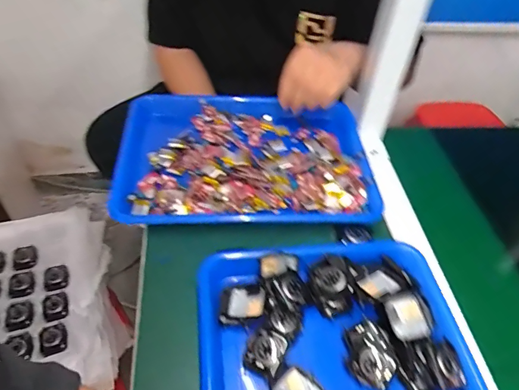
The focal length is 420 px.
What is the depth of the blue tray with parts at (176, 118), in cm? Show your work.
Edges: (108, 194), (380, 194)
Physical size ≈ 37.4 cm
Apparent size = 380 - 108 = 272 px
Distance = focal length * physical size / apparent size = 420 * 37.4 / 272 = 57.8 cm
